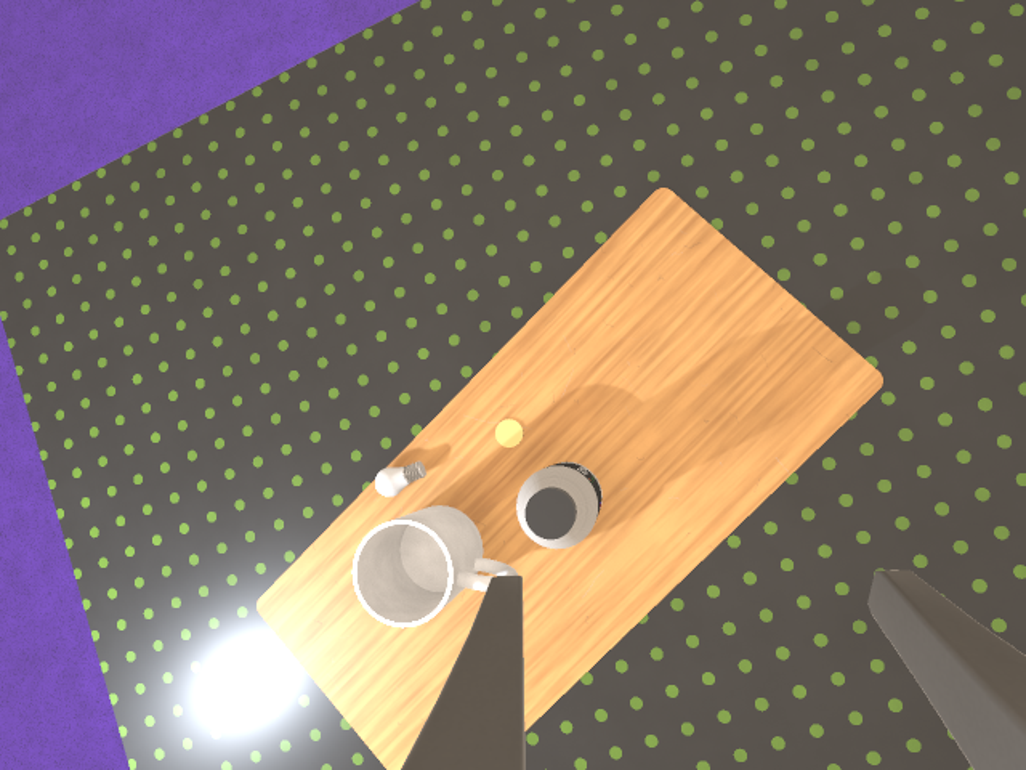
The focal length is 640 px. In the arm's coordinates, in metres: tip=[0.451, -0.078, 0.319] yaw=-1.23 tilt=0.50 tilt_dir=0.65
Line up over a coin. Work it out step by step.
Coin: at (508, 433)
Going straight down, the gripper lands at: (643, 467)
Gap right in the image ≈ -0.103 m
Gap up in the image ≈ 0.028 m
Image right, in the arm's axes = (cos(yaw), sin(yaw)) = (cos(-1.23), sin(-1.23)) = (0.334, -0.942)
Image up, in the arm's axes = (-sin(yaw), cos(yaw)) = (0.942, 0.334)
Move = gap right · image right + gap up · image up = -0.103 · (0.334, -0.942) + 0.028 · (0.942, 0.334) = (-0.008, 0.106) m
New position = tip + move = (0.451, -0.078) + (-0.008, 0.106) = (0.443, 0.028) m
Length of the move = √((-0.008)² + 0.106²) = 0.106 m
Lined up already (within 0.02 m)? 0.106 ≥ 0.02, so no
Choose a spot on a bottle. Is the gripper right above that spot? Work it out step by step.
Bottle: at (560, 504)
Going straight down, the gripper lands at: (643, 467)
Gap right in the image ≈ -0.051 m
Gap up in the image ≈ -0.015 m
Image right, in the arm's axes = (cos(yaw), sin(yaw)) = (cos(-1.23), sin(-1.23)) = (0.334, -0.942)
Image up, in the arm's axes = (-sin(yaw), cos(yaw)) = (0.942, 0.334)
Move = gap right · image right + gap up · image up = -0.051 · (0.334, -0.942) + (-0.015) · (0.942, 0.334) = (-0.031, 0.043) m
New position = tip + move = (0.451, -0.078) + (-0.031, 0.043) = (0.420, -0.035) m
Length of the move = √((-0.031)² + 0.043²) = 0.053 m
Lined up (within 0.02 m)? 0.053 ≥ 0.02, so no
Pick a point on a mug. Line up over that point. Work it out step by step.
Mug: at (417, 565)
Going straight down, the gripper lands at: (643, 467)
Gap right in the image ≈ -0.177 m
Gap up in the image ≈ -0.075 m
Image right, in the arm's axes = (cos(yaw), sin(yaw)) = (cos(-1.23), sin(-1.23)) = (0.334, -0.942)
Image up, in the arm's axes = (-sin(yaw), cos(yaw)) = (0.942, 0.334)
Move = gap right · image right + gap up · image up = -0.177 · (0.334, -0.942) + (-0.075) · (0.942, 0.334) = (-0.130, 0.142) m
New position = tip + move = (0.451, -0.078) + (-0.130, 0.142) = (0.321, 0.064) m
Length of the move = √((-0.130)² + 0.142²) = 0.193 m
Lined up already (within 0.02 m)? 0.193 ≥ 0.02, so no
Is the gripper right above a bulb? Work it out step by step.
Bulb: at (398, 478)
Going straight down, the gripper lands at: (643, 467)
Gap right in the image ≈ -0.188 m
Gap up in the image ≈ -0.006 m
Image right, in the arm's axes = (cos(yaw), sin(yaw)) = (cos(-1.23), sin(-1.23)) = (0.334, -0.942)
Image up, in the arm's axes = (-sin(yaw), cos(yaw)) = (0.942, 0.334)
Move = gap right · image right + gap up · image up = -0.188 · (0.334, -0.942) + (-0.006) · (0.942, 0.334) = (-0.068, 0.175) m
New position = tip + move = (0.451, -0.078) + (-0.068, 0.175) = (0.383, 0.097) m
Length of the move = √((-0.068)² + 0.175²) = 0.188 m
Lined up (within 0.02 m)? 0.188 ≥ 0.02, so no
